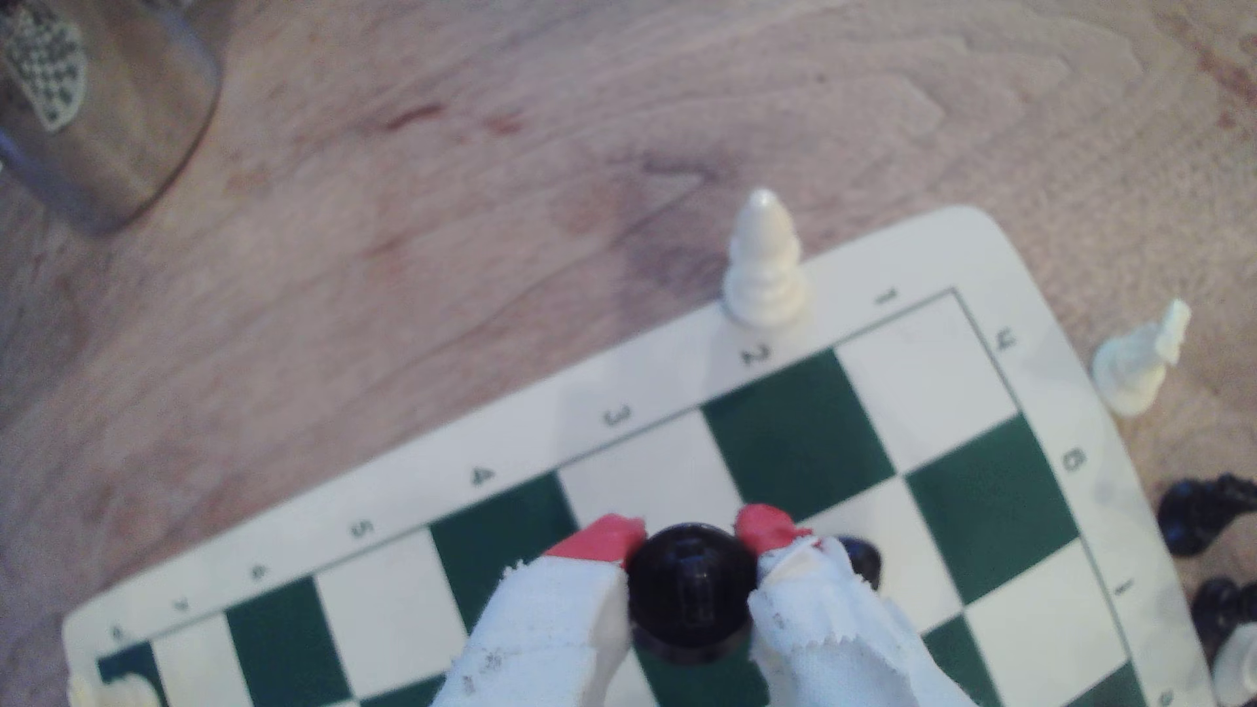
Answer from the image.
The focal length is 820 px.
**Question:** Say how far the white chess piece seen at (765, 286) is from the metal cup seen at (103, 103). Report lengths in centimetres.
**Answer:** 24.3 cm

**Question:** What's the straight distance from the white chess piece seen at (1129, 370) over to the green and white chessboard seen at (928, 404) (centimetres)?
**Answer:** 5.6 cm

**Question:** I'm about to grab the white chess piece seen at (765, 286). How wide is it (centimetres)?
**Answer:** 1.6 cm

